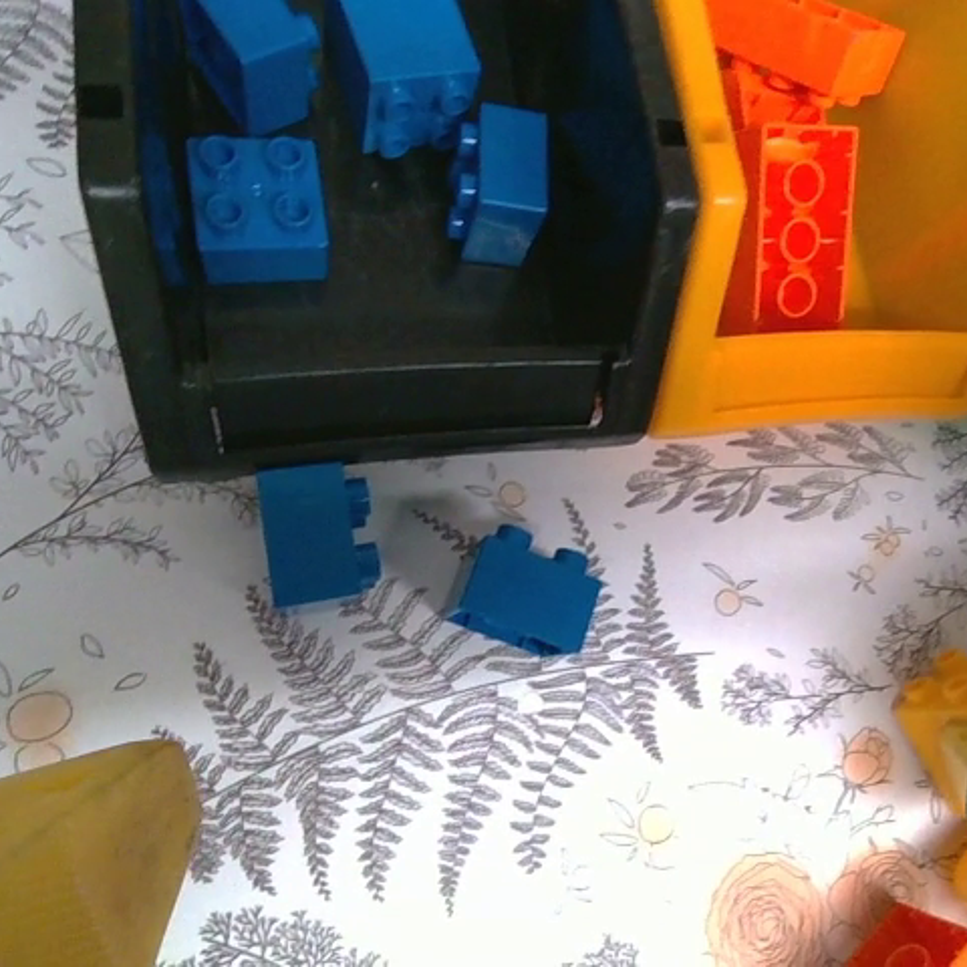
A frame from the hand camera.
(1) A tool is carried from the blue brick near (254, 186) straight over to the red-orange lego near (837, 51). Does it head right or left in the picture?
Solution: right
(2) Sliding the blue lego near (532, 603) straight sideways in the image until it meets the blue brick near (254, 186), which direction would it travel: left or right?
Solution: left
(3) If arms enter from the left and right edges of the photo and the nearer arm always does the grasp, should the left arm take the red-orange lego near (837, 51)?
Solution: no
